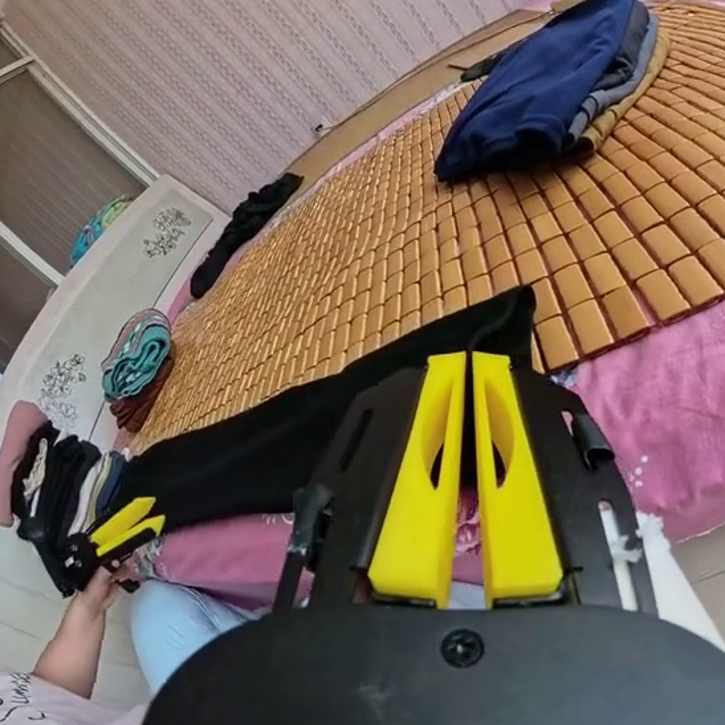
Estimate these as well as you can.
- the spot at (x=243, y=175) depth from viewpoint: 2.02 m.
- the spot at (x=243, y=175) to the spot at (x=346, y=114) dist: 0.71 m.
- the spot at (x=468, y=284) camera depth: 0.31 m.
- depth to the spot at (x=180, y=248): 1.88 m.
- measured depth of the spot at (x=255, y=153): 1.91 m.
